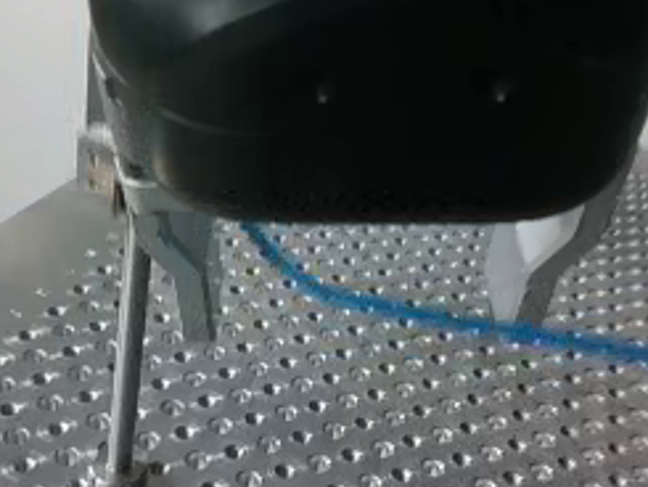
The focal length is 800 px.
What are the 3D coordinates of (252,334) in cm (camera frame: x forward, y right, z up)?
(35.7, -3.2, -4.1)

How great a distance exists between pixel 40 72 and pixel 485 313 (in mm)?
1180

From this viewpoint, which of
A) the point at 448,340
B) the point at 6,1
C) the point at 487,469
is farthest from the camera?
the point at 6,1

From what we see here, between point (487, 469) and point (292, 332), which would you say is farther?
point (292, 332)

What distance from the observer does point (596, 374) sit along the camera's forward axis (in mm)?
387

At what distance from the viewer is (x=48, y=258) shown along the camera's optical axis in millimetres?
377

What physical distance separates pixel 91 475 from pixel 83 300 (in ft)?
0.344

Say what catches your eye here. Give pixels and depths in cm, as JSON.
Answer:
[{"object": "post", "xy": [128, 321], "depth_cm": 23.6}]

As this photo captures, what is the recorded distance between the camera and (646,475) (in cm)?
33.1

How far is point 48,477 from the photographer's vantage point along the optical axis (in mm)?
265

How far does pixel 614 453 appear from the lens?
1.103 feet

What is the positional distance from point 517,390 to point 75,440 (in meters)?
0.192

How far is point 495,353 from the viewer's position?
0.382 metres

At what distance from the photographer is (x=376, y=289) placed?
41.2 centimetres

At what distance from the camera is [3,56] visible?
139.7cm

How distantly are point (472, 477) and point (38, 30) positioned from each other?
125.8 cm

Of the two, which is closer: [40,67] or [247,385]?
[247,385]

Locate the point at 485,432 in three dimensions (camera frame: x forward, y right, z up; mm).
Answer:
(331, 66, -78)
